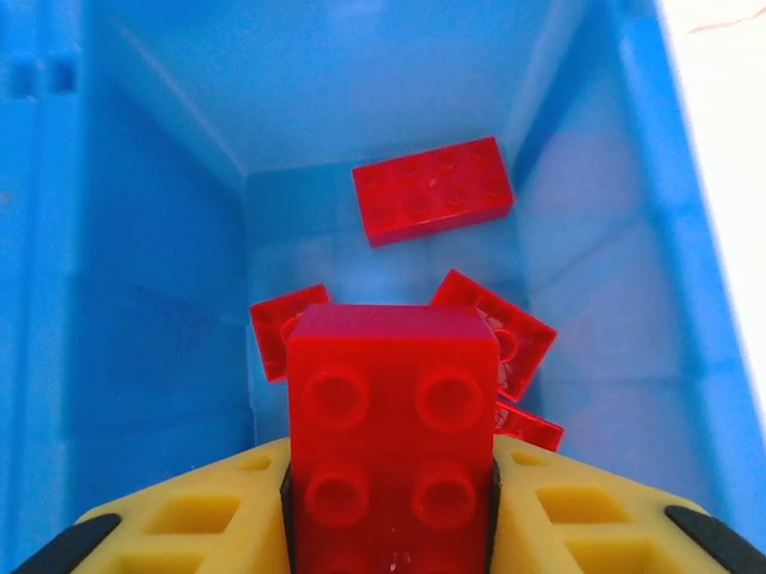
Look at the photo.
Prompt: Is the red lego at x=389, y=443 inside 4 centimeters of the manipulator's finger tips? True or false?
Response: true

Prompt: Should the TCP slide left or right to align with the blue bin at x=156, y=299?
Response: left

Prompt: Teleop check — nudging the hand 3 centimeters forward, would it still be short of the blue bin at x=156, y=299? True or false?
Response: true

